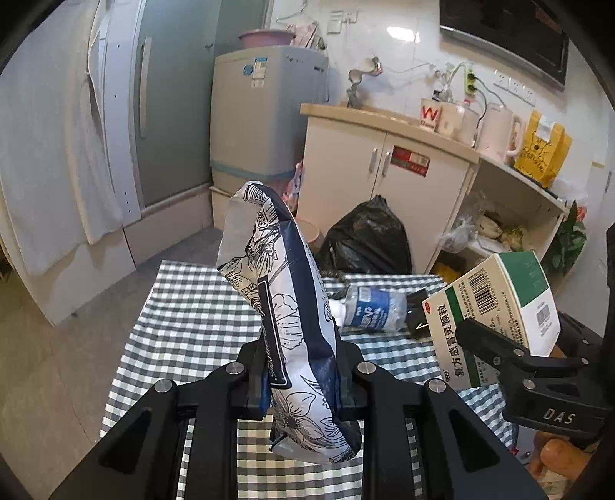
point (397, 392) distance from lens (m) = 0.062
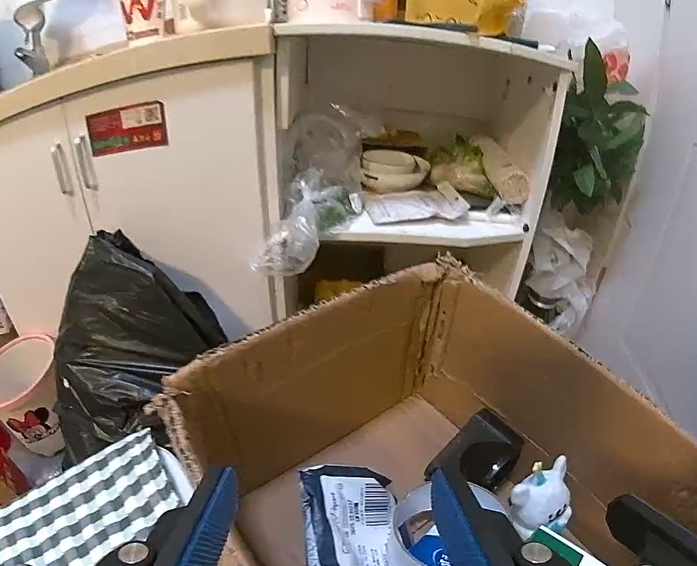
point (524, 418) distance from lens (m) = 0.282
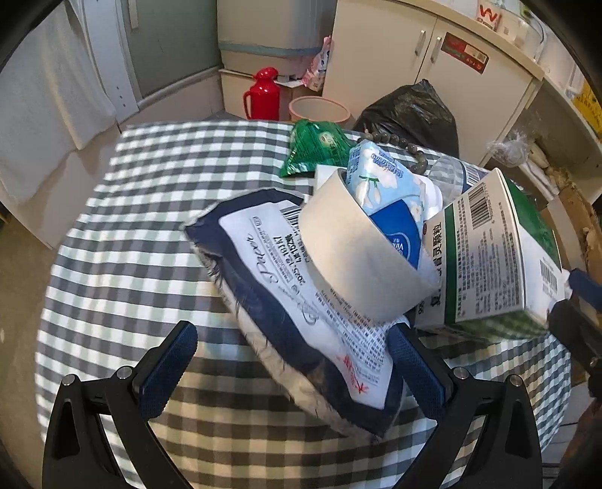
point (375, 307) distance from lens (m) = 0.093
